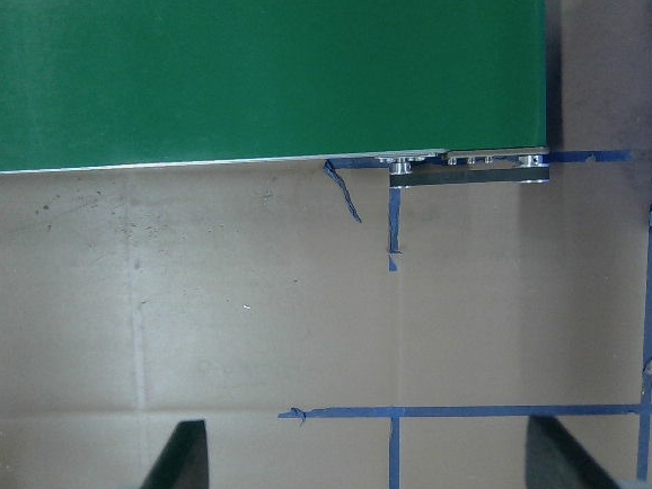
What's the depth of the spot at [208, 112] in this frame?
41.3 cm from the camera.
The spot at [186, 42] — depth?
Roughly 40.9 cm from the viewpoint.
Checking: how far is the spot at [264, 246] from my camera right now?
Looks like 49.5 cm.
What depth does the camera see the spot at [193, 197] at?
49.2 cm or so.
Give the depth of the spot at [406, 292] relative to the camera.
It's about 49.5 cm away.
